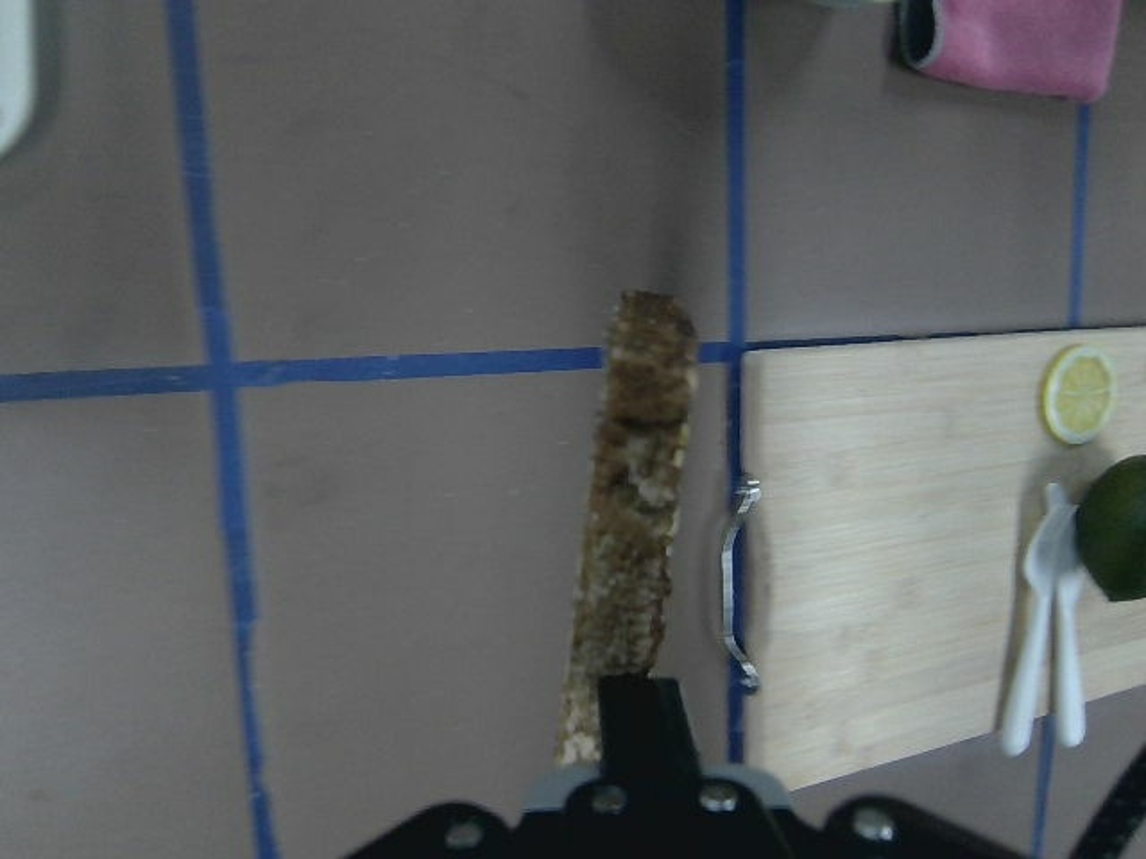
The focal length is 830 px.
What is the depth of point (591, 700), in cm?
17.2
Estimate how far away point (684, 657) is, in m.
0.42
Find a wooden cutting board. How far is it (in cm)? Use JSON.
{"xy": [901, 457], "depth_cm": 44.3}
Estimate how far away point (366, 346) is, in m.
0.34
